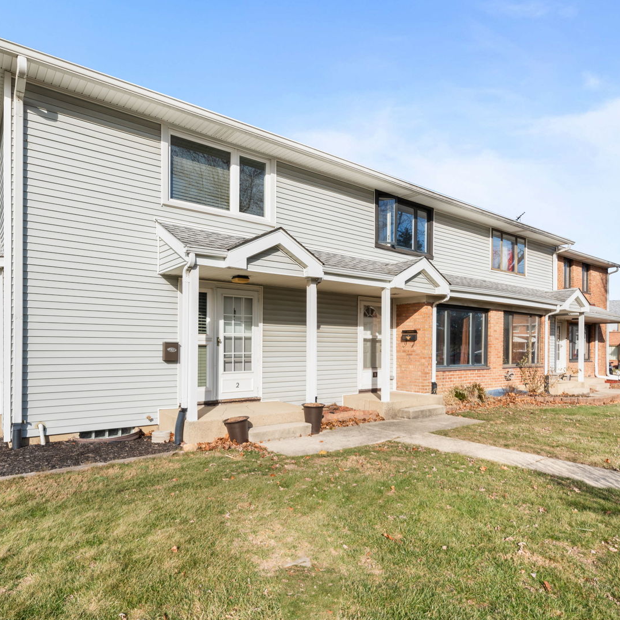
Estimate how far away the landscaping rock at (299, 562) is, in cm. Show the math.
Edge pixels: (284, 565), (312, 565)
Physical size ≈ 21.0 cm
Size in pixels = 312 − 284 = 28 px
Focal length ≈ 440 px
Distance from the camera = focal length × physical size / size in pixels = 440 × 21.0 / 28 = 330.0 cm
